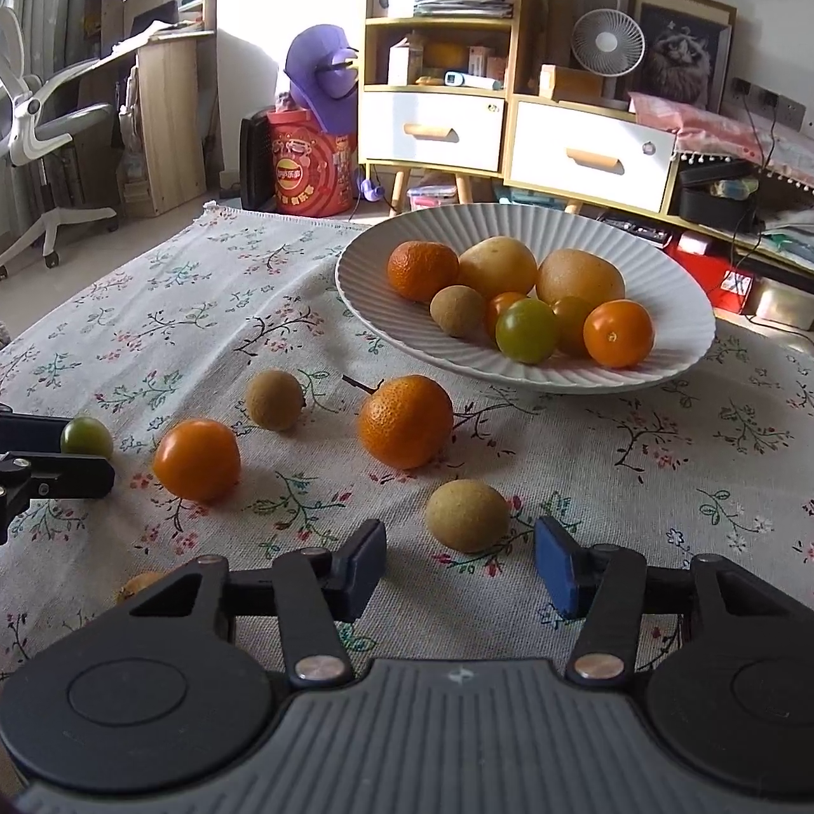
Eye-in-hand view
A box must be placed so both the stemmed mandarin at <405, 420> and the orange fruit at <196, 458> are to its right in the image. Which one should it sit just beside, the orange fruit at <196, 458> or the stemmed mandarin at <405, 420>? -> the orange fruit
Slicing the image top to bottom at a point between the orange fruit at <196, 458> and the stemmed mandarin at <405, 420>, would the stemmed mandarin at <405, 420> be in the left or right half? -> right
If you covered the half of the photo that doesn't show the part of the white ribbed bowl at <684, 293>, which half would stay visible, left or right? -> right
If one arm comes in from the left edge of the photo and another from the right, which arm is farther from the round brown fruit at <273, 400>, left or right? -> right
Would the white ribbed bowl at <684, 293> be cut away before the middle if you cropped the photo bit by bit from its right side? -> yes
